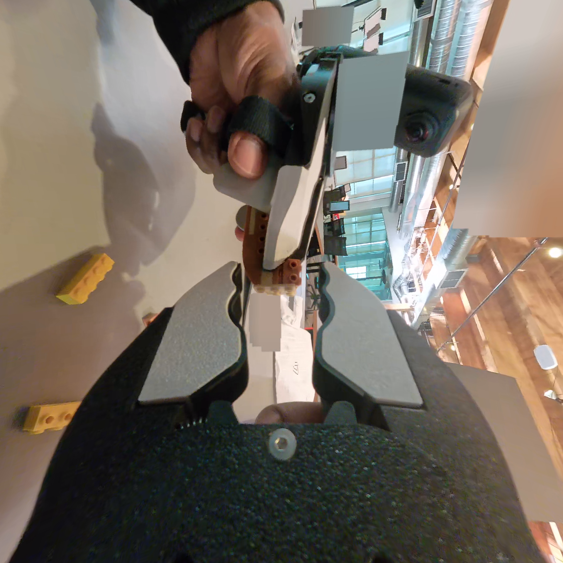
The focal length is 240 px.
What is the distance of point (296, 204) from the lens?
12.4 centimetres

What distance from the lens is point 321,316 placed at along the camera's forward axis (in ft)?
0.351

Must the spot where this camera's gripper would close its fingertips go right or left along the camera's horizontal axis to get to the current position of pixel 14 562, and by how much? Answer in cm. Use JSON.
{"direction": "left", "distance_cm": 4.3}

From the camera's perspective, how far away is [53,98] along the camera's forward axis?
0.134 meters

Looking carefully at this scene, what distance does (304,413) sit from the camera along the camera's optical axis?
91 mm

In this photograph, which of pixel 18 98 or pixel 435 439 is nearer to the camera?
pixel 435 439

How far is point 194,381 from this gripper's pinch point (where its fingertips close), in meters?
0.090

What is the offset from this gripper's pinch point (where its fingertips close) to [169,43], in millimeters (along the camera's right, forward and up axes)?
(-77, 19, 155)

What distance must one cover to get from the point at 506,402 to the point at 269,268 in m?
0.785

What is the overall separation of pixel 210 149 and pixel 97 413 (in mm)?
169

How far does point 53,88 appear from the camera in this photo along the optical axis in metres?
0.134

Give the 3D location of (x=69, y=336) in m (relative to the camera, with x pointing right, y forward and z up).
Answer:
(-0.118, 0.131, -0.031)

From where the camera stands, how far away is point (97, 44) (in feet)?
0.533

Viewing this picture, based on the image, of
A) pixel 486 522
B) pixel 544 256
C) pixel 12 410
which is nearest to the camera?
pixel 486 522

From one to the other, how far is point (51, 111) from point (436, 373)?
0.223 metres

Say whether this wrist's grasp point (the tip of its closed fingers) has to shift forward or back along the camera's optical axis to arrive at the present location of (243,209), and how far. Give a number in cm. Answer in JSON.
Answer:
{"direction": "forward", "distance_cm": 3.8}

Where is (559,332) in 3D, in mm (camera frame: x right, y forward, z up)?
(3206, 2728, -594)

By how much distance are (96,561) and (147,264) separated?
17.9 cm

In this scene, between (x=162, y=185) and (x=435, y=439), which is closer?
(x=435, y=439)

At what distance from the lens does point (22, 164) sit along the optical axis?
119mm

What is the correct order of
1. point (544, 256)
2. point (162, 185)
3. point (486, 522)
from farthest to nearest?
point (544, 256) > point (162, 185) > point (486, 522)

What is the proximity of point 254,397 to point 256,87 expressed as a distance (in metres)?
0.358

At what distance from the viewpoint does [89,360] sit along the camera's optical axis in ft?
0.459

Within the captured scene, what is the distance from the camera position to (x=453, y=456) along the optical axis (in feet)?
0.170

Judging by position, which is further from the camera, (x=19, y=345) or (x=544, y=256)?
(x=544, y=256)

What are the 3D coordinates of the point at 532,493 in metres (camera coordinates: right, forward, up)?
(0.508, 0.478, -0.429)

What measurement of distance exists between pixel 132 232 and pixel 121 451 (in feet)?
0.537
